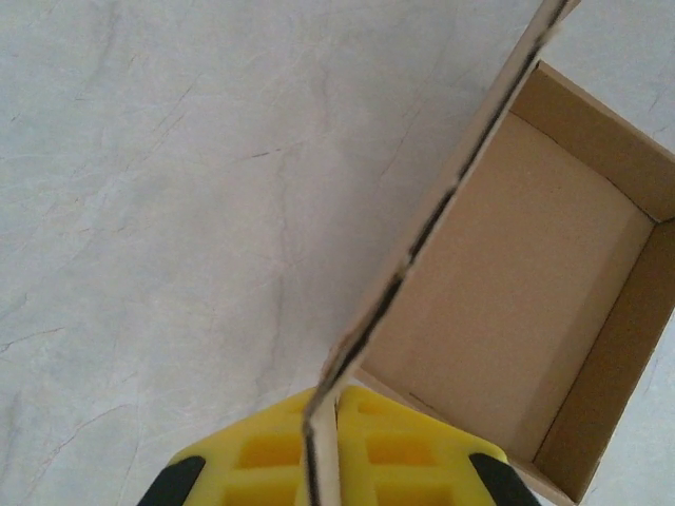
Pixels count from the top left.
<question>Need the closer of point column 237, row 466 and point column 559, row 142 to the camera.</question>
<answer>point column 237, row 466</answer>
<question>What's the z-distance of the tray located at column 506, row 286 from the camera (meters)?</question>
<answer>around 0.259 meters</answer>
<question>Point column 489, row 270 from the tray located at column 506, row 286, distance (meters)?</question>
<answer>around 0.015 meters</answer>
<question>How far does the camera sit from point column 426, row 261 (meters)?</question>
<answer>around 0.254 meters</answer>
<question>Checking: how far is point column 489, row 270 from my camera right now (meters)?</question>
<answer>around 0.259 meters</answer>
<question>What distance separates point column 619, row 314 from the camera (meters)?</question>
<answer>around 0.259 meters</answer>
